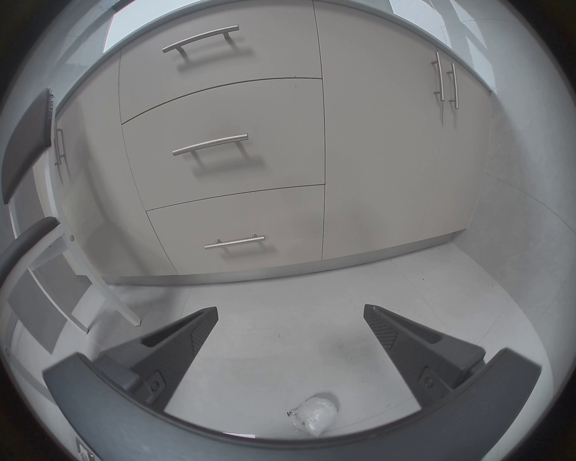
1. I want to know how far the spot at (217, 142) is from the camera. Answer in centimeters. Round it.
about 25 cm
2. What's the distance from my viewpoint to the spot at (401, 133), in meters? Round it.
about 0.28 m
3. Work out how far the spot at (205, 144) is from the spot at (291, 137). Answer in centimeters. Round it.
about 17 cm
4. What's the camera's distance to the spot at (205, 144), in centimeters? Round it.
about 25 cm
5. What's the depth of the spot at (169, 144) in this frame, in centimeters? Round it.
about 25 cm
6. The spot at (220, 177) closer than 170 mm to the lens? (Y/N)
N
